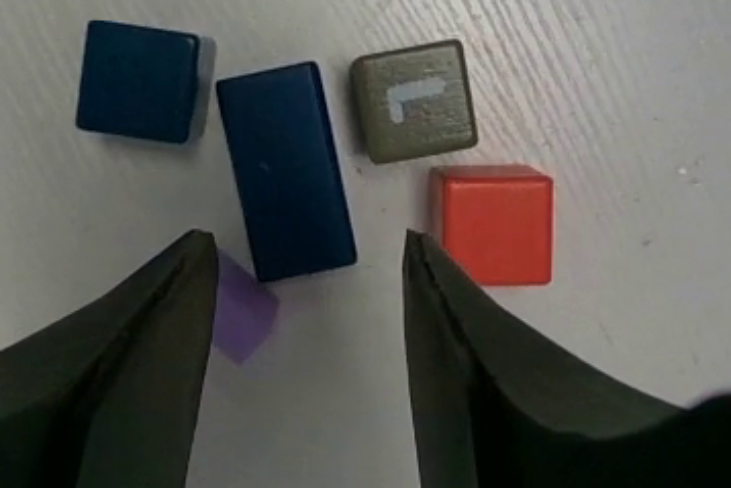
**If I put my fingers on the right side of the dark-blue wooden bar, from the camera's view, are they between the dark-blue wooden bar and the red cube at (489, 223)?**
yes

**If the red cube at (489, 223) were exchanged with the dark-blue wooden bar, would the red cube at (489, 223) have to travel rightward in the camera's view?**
no

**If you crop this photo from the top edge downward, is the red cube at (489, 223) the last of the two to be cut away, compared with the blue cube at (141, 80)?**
yes

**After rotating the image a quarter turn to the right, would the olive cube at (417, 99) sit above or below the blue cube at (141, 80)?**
below

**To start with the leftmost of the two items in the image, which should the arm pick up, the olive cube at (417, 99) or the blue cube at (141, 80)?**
the blue cube

